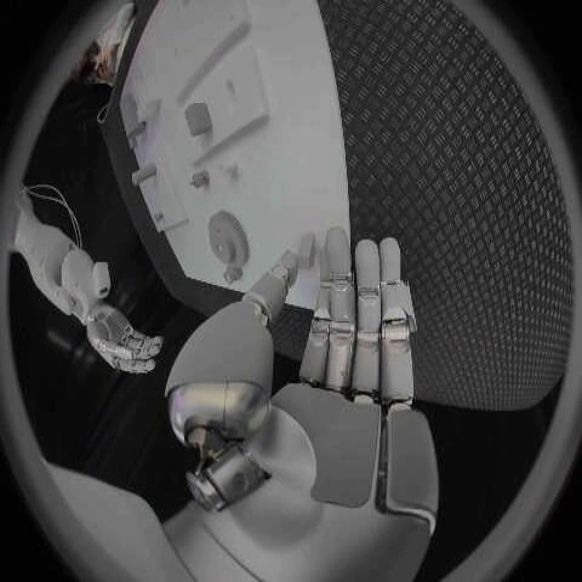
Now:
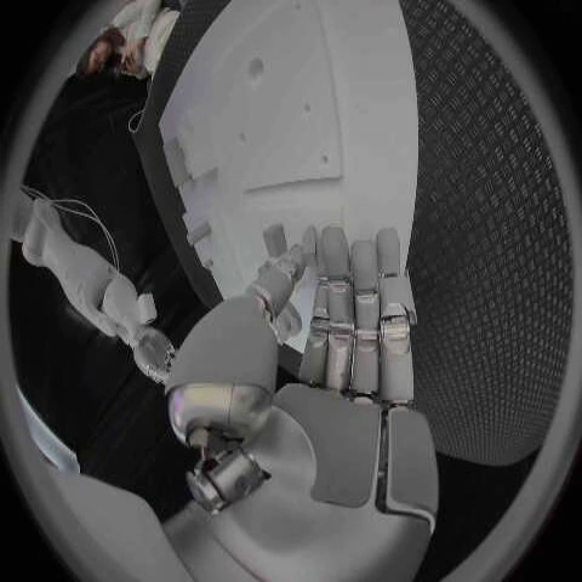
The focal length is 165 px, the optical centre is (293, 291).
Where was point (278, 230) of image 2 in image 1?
[201, 107]
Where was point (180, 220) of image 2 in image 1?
[140, 196]
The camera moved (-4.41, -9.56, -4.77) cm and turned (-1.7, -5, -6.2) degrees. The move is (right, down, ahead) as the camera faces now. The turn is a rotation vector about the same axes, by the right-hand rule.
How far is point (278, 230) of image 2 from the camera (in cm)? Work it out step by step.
Match in image 1: (201, 107)
Lens distortion: too large to triangulate
Depth by eye ≈ 14.5 cm
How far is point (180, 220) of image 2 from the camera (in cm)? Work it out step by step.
Match in image 1: (140, 196)
Lens distortion: too large to triangulate
Depth by eye ≈ 36.5 cm
